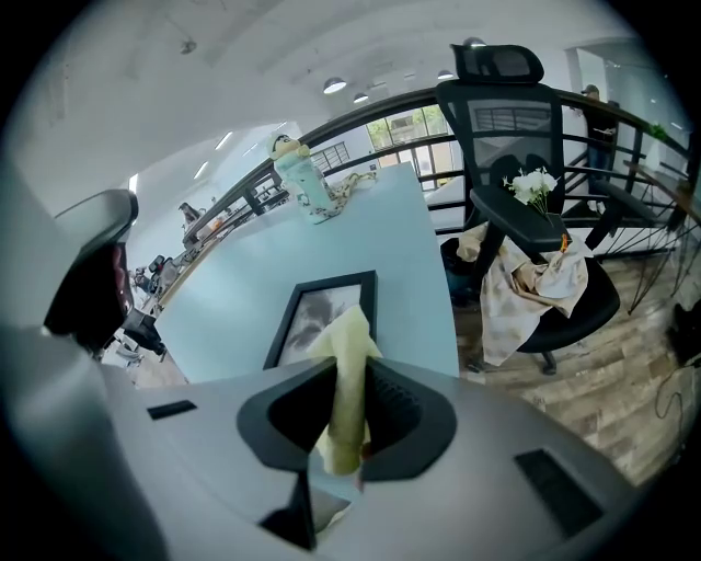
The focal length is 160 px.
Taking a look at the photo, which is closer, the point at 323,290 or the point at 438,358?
the point at 438,358

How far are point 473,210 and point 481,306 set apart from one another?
341 millimetres

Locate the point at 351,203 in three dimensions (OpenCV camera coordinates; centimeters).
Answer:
(0.1, -18.4, 41.1)

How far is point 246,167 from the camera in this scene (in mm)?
4154

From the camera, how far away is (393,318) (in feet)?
0.49

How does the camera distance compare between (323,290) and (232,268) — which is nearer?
(323,290)

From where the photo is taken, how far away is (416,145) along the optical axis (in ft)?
2.10

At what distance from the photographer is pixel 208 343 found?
0.733ft

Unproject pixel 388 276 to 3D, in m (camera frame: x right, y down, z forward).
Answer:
(0.044, 0.004, 0.190)

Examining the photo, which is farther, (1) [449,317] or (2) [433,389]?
(1) [449,317]

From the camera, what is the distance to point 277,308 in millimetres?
222

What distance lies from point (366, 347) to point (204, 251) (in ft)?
5.74

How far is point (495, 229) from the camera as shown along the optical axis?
0.29 meters

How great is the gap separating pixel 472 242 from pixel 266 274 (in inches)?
24.26

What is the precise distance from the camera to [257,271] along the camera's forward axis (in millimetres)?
336

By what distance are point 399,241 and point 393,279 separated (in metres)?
0.07

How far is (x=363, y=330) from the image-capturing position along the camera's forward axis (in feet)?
0.34
